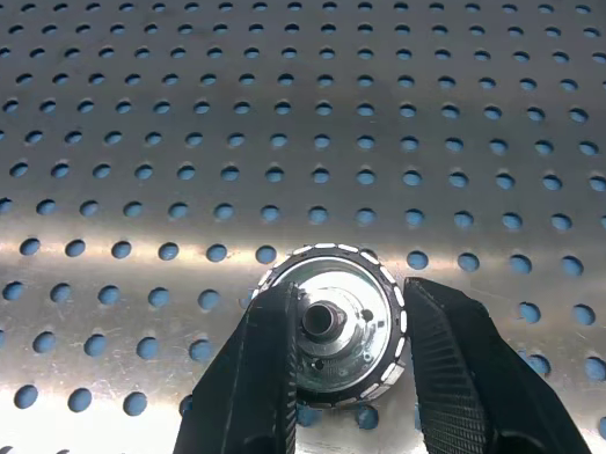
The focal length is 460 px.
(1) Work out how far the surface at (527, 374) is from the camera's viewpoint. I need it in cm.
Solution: 6.7
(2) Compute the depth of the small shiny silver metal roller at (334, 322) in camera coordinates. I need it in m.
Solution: 0.108
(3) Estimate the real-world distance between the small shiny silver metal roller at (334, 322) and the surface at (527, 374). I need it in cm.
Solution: 4.8
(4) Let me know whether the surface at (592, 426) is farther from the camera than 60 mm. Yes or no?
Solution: yes
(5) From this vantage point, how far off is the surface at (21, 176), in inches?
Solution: 7.3
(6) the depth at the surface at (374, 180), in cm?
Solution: 18.0
